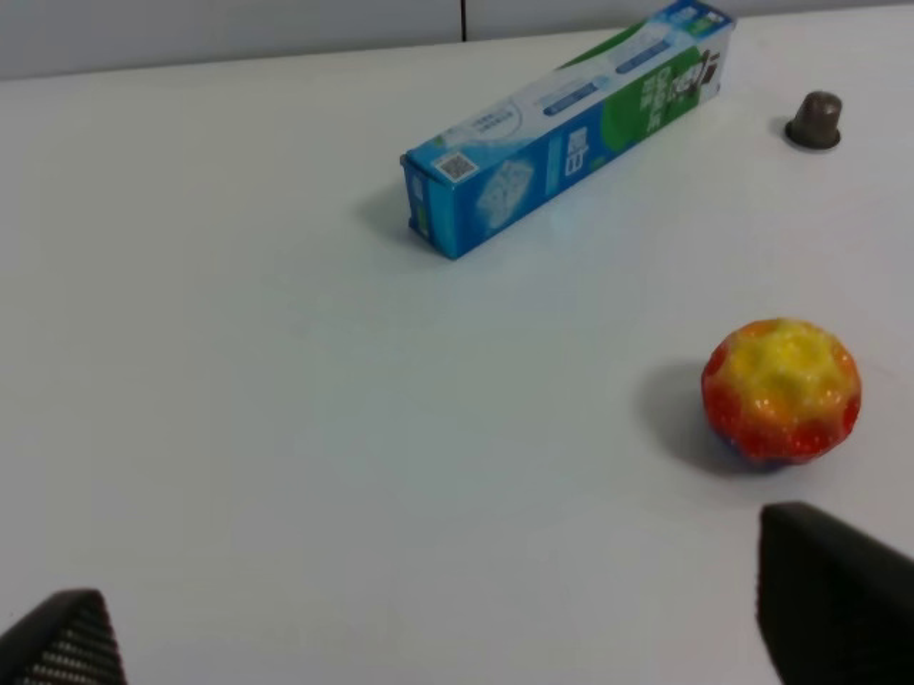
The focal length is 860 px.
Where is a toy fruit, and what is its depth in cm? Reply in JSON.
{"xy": [783, 388], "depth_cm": 37.4}
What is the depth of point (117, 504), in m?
0.409
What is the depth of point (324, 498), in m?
0.409
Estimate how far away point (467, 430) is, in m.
0.433
